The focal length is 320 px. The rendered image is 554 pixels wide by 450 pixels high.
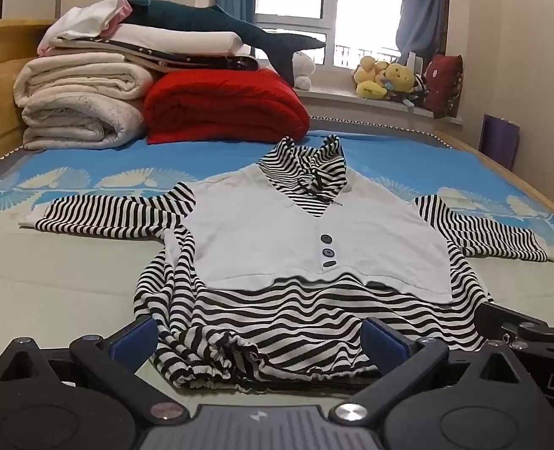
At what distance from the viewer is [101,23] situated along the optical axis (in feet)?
3.018

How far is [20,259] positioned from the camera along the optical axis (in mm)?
413

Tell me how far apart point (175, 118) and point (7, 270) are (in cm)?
79.6

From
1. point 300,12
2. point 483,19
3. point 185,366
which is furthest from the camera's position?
point 300,12

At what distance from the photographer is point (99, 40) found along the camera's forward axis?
3.030 feet

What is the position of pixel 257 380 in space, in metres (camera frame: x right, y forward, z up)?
(-0.018, 0.285, -0.154)

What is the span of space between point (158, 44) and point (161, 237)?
0.907 meters

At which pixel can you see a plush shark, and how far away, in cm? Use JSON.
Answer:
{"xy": [228, 25], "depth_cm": 107.8}

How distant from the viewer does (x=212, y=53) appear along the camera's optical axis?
101.7 cm

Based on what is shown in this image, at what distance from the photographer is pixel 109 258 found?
1.450 feet

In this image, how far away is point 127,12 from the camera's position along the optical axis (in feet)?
3.205

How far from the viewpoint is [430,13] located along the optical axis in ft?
5.462

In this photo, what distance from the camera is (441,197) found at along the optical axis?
76.8 cm

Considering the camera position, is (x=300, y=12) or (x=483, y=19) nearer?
(x=483, y=19)

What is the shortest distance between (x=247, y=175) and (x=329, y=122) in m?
0.917

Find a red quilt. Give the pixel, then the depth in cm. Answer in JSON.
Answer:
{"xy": [224, 105], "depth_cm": 101.1}

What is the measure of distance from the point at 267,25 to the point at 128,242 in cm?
222.4

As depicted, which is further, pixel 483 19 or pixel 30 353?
pixel 483 19

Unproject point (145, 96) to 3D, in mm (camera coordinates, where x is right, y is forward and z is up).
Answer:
(-487, 1043, 493)
